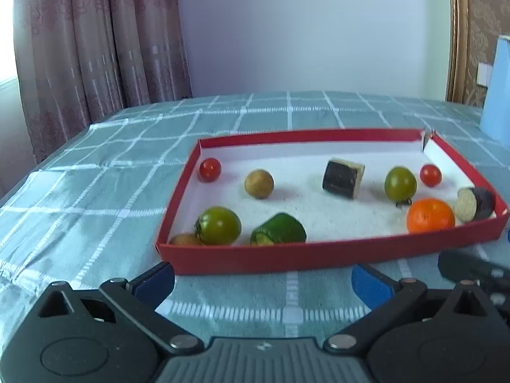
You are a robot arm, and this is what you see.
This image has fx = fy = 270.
Comparing the small red tomato at (210, 170) and the green tomato at (401, 183), the smaller distance from the camera belongs to the green tomato.
Of the tan round fruit at (259, 184) and the checked tablecloth at (101, 157), the camera is closer to the tan round fruit.
Side to side, the width of the tan round fruit at (259, 184) is about 3.0 cm.
The camera sees the dark eggplant chunk at (343, 178) at a depth of 25.5 cm.
The breadth of the small red tomato at (210, 170) is about 2.6 cm.
The dark eggplant chunk at (343, 178) is roughly 3.8 cm across.
The Euclidean distance from the dark eggplant chunk at (343, 178) to the red tray at (329, 254) measures 9.7 cm.
